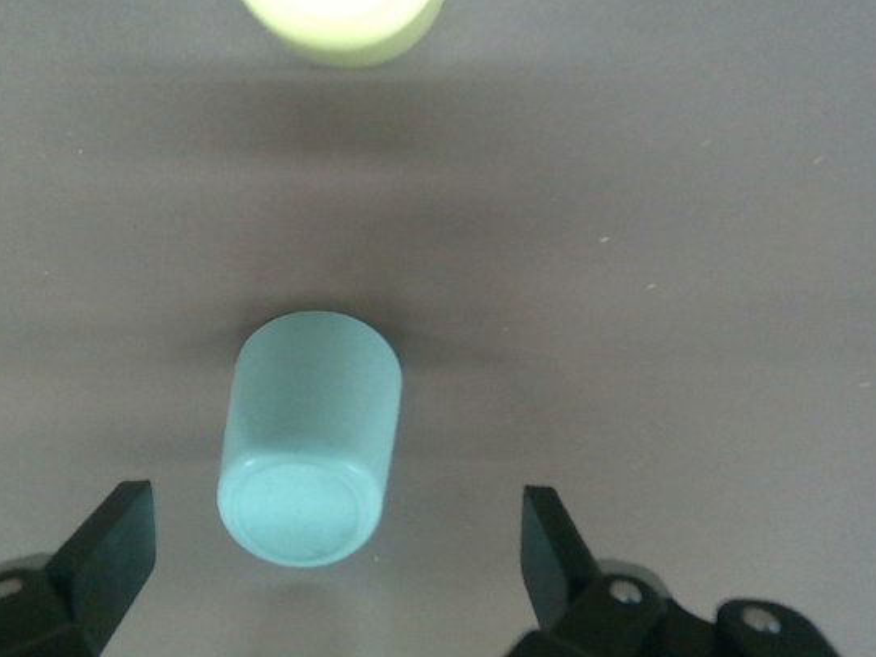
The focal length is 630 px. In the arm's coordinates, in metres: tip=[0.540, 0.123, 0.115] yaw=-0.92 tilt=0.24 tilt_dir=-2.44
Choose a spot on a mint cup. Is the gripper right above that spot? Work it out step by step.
Mint cup: pixel (319, 381)
Spot straight below the gripper: (353, 322)
Error right in the image ≈ -0.012 m
Error up in the image ≈ -0.006 m
Image right, in the arm's axes = (cos(yaw), sin(yaw)) = (cos(-0.92), sin(-0.92)) = (0.606, -0.796)
Image up, in the arm's axes = (-sin(yaw), cos(yaw)) = (0.796, 0.606)
Move = error right * image right + error up * image up = -0.012 * (0.606, -0.796) + (-0.006) * (0.796, 0.606) = (-0.012, 0.006) m
Target = tip + move = (0.540, 0.123) + (-0.012, 0.006) = (0.528, 0.129) m
Length of the move = sqrt((-0.012)^2 + 0.006^2) = 0.013 m
Lined up (within 0.02 m)? 0.013 < 0.02, so yes
